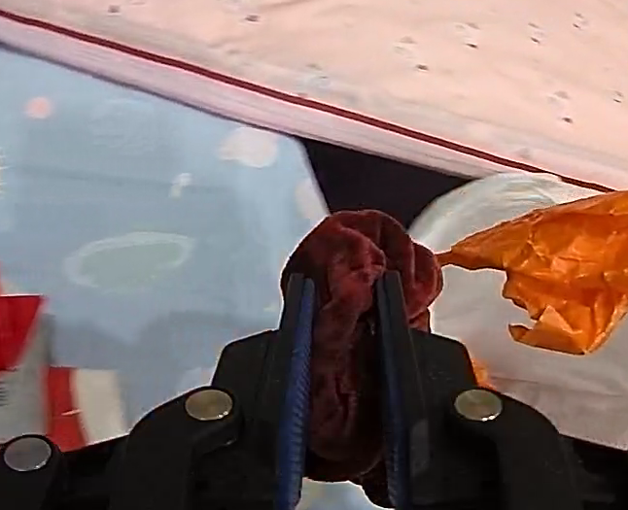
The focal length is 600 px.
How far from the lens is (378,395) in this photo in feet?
0.360

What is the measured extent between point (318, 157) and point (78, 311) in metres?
0.193

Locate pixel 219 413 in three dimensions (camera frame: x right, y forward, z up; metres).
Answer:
(-0.013, 0.081, -0.022)

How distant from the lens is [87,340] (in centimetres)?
28.9

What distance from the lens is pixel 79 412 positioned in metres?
0.230

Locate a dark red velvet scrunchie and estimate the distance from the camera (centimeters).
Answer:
(361, 279), 12.0 centimeters

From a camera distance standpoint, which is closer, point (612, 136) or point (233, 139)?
point (233, 139)

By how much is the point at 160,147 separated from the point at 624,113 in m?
0.362

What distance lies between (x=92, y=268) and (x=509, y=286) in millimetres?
232

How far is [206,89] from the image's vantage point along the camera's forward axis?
1.214ft

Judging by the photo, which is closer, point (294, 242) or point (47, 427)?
point (47, 427)

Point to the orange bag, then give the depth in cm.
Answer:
[604,272], 13.5 cm

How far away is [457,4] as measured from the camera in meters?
0.464

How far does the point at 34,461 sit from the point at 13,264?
26.0 centimetres

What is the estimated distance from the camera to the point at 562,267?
141 mm

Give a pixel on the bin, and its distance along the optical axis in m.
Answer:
(594, 377), 0.454 m

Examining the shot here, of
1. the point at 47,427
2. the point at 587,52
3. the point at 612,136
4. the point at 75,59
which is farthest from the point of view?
the point at 587,52

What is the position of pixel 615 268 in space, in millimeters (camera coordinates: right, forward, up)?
(73, 134, -6)

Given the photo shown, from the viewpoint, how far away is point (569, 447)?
0.242 ft

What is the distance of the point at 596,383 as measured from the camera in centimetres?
45.1
